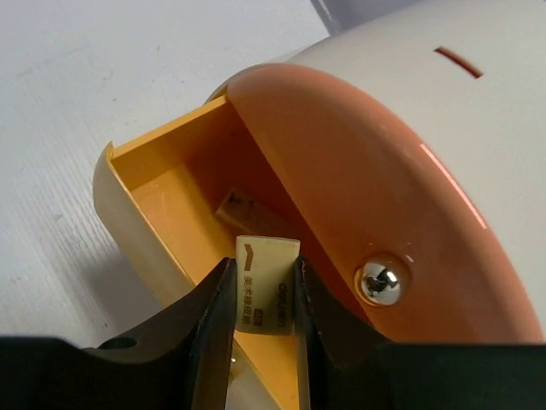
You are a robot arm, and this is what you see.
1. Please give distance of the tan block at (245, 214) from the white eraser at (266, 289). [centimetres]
12.4 cm
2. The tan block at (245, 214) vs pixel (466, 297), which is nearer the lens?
pixel (466, 297)
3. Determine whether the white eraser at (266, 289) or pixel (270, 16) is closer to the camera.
the white eraser at (266, 289)
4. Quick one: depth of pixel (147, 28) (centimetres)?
38.9 cm
